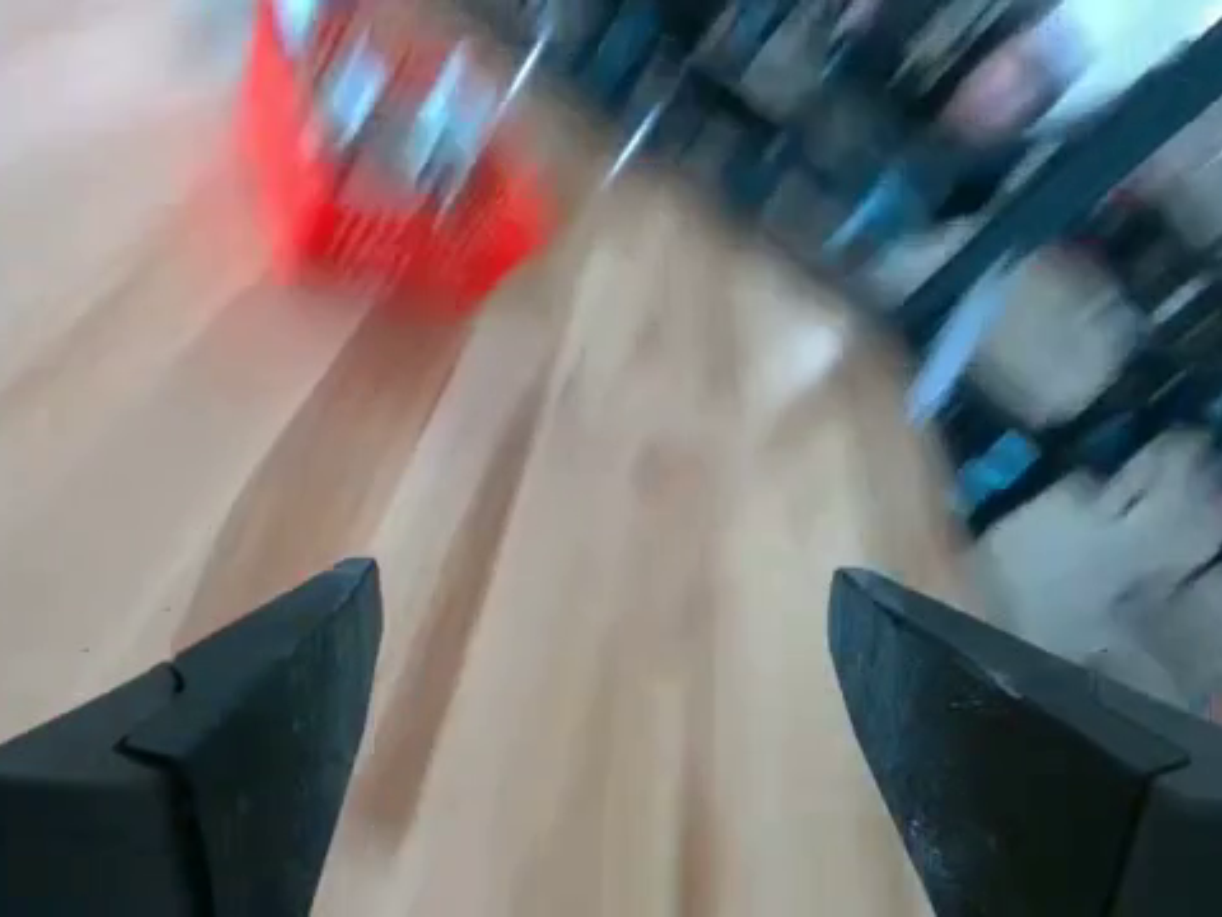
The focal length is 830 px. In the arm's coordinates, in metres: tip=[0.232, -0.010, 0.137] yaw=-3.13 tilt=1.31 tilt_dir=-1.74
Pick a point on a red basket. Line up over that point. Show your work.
Red basket: pixel (431, 255)
Going straight down, the gripper lands: below the image
Error right in the image ≈ -0.014 m
Error up in the image ≈ 0.259 m
Image right, in the arm's axes = (cos(yaw), sin(yaw)) = (cos(-3.13), sin(-3.13)) = (-1.000, -0.012)
Image up, in the arm's axes = (-sin(yaw), cos(yaw)) = (0.012, -1.000)
Move = error right * image right + error up * image up = -0.014 * (-1.000, -0.012) + 0.259 * (0.012, -1.000) = (0.017, -0.259) m
New position = tip + move = (0.232, -0.010) + (0.017, -0.259) = (0.249, -0.269) m
Distance to move = sqrt(0.017^2 + (-0.259)^2) = 0.260 m
Already lined up (within 0.02 m)? 0.260 >= 0.02, so no
